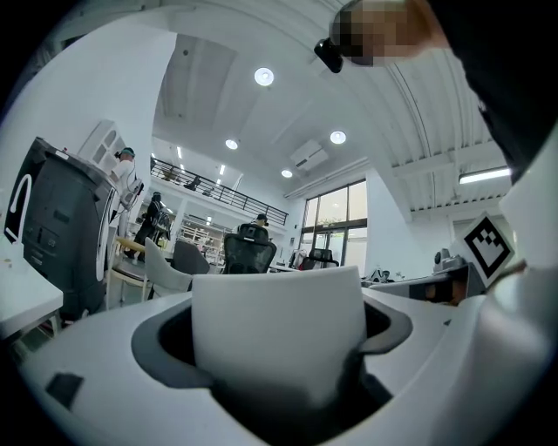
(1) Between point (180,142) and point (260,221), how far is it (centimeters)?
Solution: 633.4 centimeters
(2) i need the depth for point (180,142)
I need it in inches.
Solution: 186.1 inches
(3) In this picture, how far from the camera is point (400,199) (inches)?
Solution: 79.1 inches
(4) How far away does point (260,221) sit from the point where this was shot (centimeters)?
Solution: 219.6 centimeters
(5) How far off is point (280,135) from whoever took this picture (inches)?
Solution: 185.4 inches
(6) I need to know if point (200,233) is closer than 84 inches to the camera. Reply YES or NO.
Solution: NO
